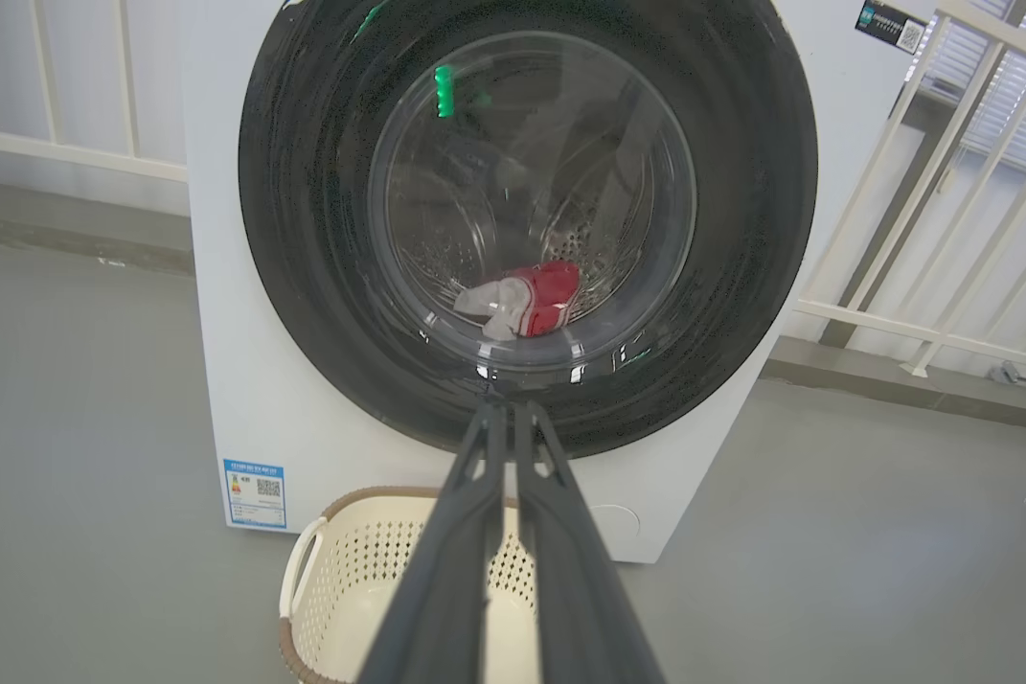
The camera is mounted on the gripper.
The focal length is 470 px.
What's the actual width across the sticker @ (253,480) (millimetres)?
65 millimeters
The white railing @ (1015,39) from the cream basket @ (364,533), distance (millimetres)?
1449 millimeters
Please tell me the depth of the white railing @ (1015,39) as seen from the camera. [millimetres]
849 millimeters
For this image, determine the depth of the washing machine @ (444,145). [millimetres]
398 millimeters
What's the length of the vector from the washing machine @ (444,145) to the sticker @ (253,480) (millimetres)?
416 millimeters
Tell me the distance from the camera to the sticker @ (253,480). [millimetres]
511 millimeters
